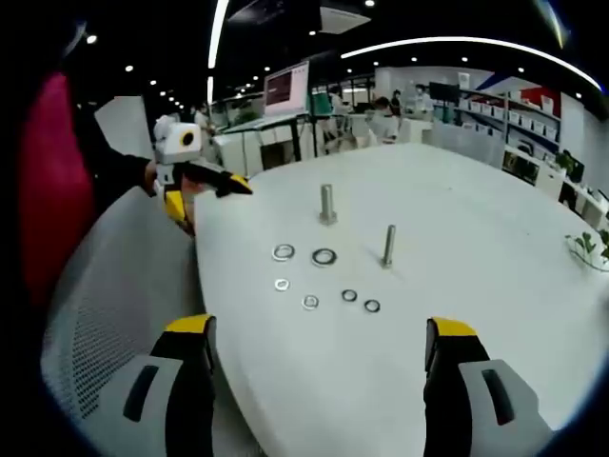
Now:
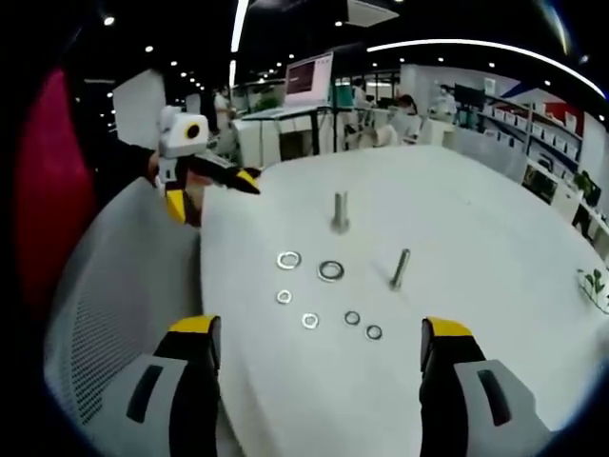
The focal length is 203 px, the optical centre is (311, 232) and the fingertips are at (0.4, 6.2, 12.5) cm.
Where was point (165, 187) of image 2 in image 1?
[164, 189]
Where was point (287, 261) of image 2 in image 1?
[281, 253]
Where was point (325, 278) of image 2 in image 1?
[319, 264]
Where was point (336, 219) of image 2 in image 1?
[323, 213]
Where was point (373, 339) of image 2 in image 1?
[372, 312]
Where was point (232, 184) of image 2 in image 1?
[226, 186]
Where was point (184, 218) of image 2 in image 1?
[183, 216]
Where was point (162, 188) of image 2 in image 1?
[161, 191]
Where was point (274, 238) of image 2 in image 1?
[267, 234]
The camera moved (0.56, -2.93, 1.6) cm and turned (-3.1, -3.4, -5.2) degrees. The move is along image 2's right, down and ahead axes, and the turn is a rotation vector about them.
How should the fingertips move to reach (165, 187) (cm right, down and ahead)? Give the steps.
Same point in image 1: (164, 189)
Lens distortion: too large to triangulate
Depth by eye: about 20.0 cm
Right of the camera: about -18.3 cm
Down from the camera: about -5.7 cm
Offset = (right, down, depth) - fingertips = (-18.3, -5.7, 20.0) - (0.4, 6.2, 12.5) = (-18.7, -11.9, 7.5) cm
Between the fingers? no
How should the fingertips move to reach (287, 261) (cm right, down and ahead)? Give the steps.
Same point in image 1: (281, 253)
Lens distortion: small
With the camera's turn undone = (281, 253) rotated by (3.1, 3.4, 5.2) degrees = (292, 240)
Disparity in y = 240 - 261 = -21 px
Pixels from centre = 240 - 232 = 8 px
Depth = (focal length * move down - pixels from centre * move ahead) / disparity = (203 * (-2.93) - 8 * 1.6) / (-21) = (-594.79 - 12.8) / (-21) = -607.59 / (-21) = 28.9 cm
Right of the camera = (x - centre x) * depth / focal length = (287 - 311) * 28.9 / 203 = -3.4 cm
Down from the camera = (y - centre y) * depth / focal length = (261 - 232) * 28.9 / 203 = 4.1 cm
Offset = (right, down, depth) - fingertips = (-3.4, 4.1, 28.9) - (0.4, 6.2, 12.5) = (-3.8, -2.1, 16.4) cm
Between the fingers? no
